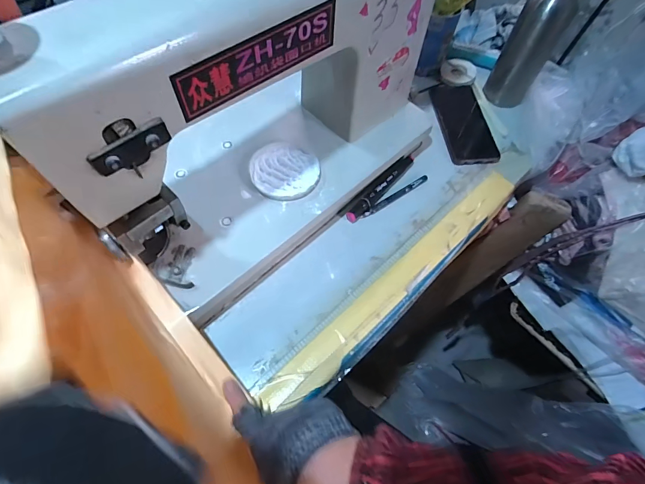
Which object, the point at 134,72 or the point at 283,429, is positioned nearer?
the point at 134,72

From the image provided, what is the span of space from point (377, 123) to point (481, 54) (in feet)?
1.028

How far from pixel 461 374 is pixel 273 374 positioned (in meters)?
0.870

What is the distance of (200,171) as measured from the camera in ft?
1.586

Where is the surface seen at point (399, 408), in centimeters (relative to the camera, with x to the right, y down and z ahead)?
(23.6, 51.0, 111.9)

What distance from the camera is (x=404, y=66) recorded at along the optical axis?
478mm

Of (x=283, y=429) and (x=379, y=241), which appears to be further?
(x=379, y=241)

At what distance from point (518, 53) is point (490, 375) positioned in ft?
2.756

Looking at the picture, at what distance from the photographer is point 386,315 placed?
46.0 centimetres

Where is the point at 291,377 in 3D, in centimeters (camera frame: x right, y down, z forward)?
(-3.6, 15.5, 41.7)

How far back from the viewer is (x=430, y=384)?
41.19 inches

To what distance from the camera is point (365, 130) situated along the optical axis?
51.6cm

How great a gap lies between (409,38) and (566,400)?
0.652 meters

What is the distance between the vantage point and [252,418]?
34.6 cm

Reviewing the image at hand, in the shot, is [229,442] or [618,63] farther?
[618,63]

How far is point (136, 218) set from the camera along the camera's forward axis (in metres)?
0.366

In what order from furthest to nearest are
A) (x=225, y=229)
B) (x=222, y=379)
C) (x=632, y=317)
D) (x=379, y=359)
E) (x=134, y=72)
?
(x=379, y=359) → (x=632, y=317) → (x=225, y=229) → (x=222, y=379) → (x=134, y=72)

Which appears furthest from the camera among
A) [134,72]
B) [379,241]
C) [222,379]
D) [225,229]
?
[379,241]

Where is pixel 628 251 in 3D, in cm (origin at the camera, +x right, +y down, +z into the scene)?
(47.6, 1.4, 56.7)

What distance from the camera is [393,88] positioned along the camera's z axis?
1.632ft

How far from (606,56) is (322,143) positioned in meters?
0.518

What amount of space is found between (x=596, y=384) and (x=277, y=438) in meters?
0.612

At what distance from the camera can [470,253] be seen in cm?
69.8
